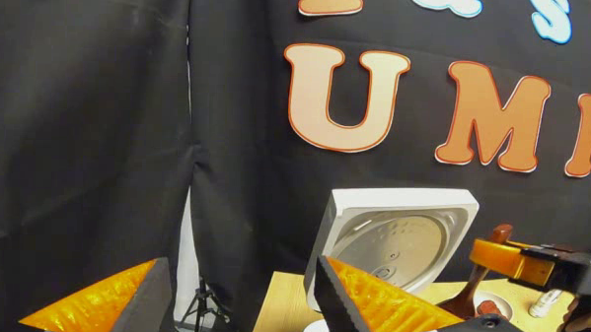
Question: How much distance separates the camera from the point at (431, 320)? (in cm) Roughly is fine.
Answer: 10 cm

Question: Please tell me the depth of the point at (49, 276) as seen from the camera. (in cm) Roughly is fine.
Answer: 38 cm

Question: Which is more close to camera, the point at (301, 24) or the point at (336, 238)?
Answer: The point at (336, 238)

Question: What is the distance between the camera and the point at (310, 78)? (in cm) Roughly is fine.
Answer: 78 cm

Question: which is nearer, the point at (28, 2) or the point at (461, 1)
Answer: The point at (28, 2)

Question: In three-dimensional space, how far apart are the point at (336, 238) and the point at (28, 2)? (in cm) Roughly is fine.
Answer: 55 cm

